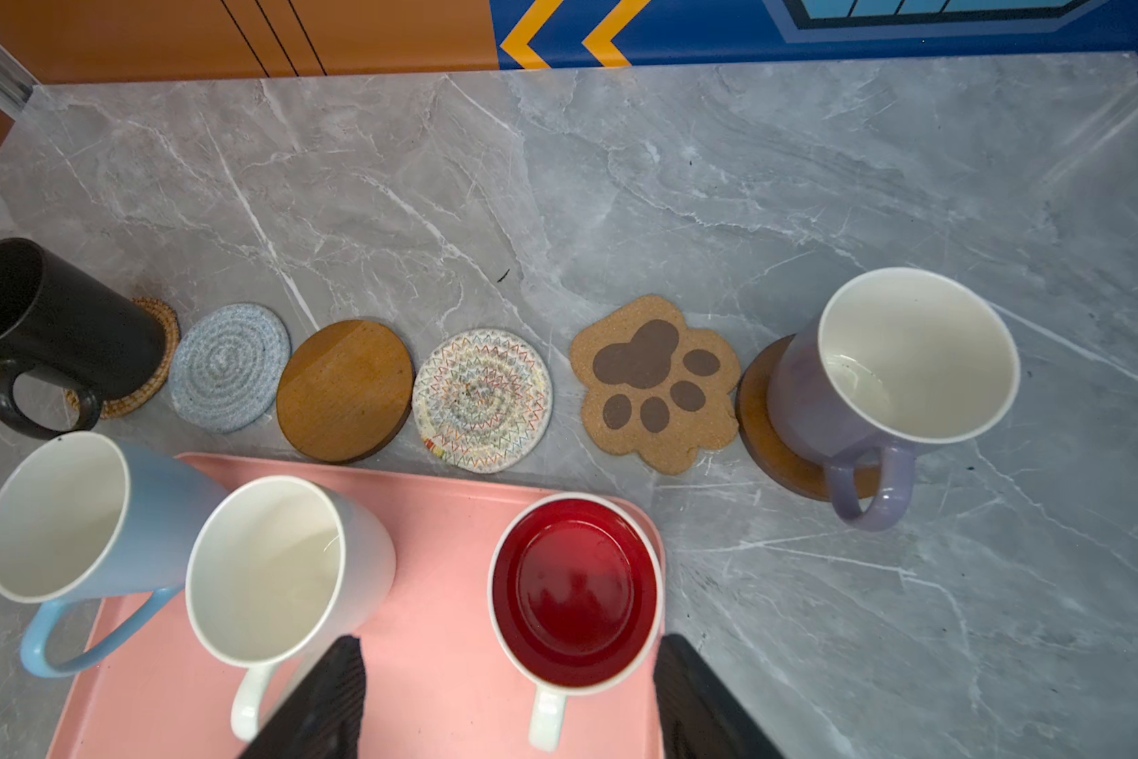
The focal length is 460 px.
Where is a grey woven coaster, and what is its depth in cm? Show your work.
Pixel: (234, 350)
Edge pixels: (206, 429), (250, 303)
Apparent size = √((250 − 206)² + (429 − 303)²) = 133 px
Actual size ≈ 10.5 cm
Depth = focal length × actual size ÷ apparent size = 460 × 10.5 ÷ 133 = 36.3 cm
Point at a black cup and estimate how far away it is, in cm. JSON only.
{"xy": [52, 325], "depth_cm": 31.5}
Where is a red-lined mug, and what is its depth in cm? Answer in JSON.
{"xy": [575, 577], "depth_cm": 29.2}
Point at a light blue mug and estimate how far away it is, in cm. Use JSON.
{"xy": [98, 515], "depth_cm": 29.5}
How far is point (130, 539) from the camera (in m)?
0.240
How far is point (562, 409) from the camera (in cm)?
33.8
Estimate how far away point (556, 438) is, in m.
0.331
